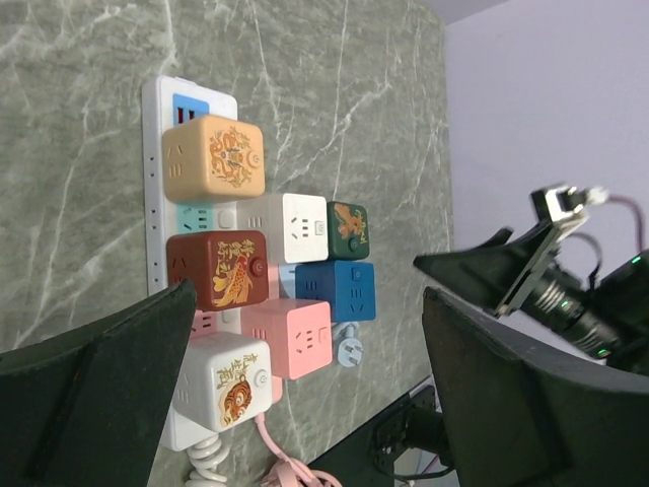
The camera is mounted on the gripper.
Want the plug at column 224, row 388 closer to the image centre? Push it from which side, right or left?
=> Left
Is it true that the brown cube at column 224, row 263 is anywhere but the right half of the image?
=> Yes
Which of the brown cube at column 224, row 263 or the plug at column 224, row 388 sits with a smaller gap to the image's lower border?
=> The plug
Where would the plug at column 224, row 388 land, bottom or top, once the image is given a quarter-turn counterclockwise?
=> Bottom
